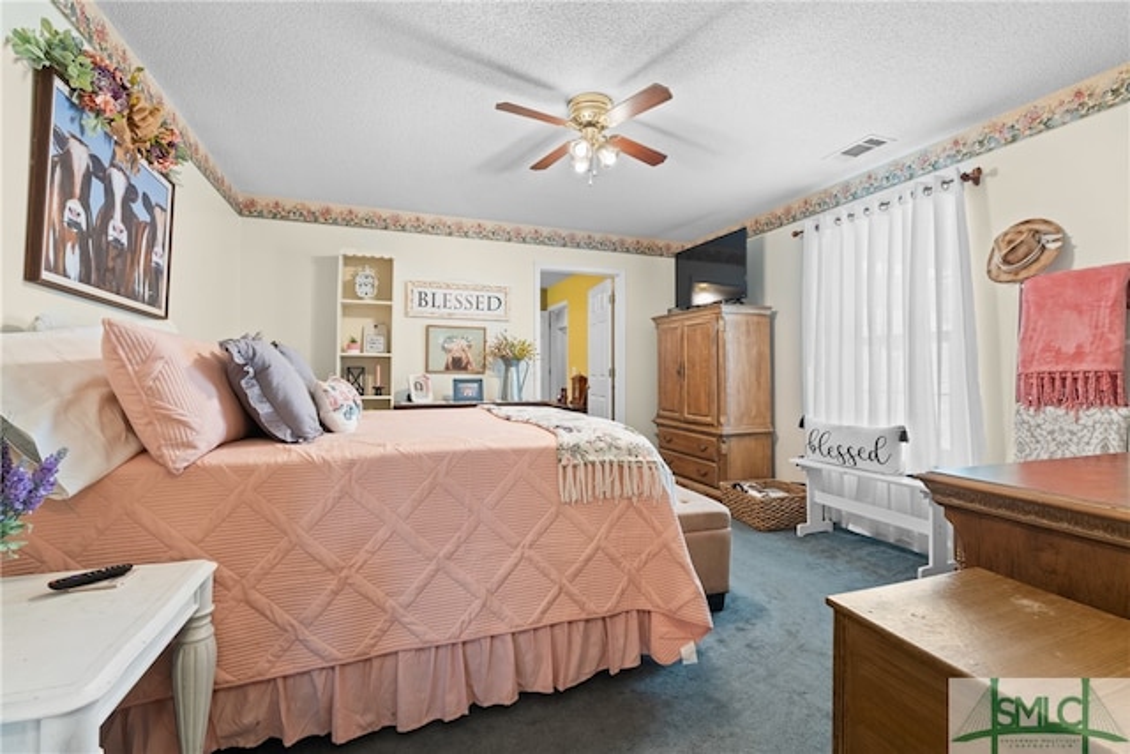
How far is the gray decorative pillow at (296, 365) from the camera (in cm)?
213.3
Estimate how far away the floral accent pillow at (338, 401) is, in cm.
201.6
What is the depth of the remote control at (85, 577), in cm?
108.7
